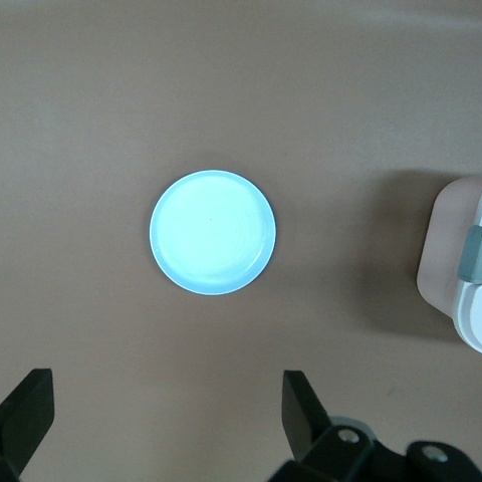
In this image, is the blue plate narrower than 10cm? Answer: no
Could you estimate how far the blue plate is from the camera, in cm? Round it. Answer: 59cm
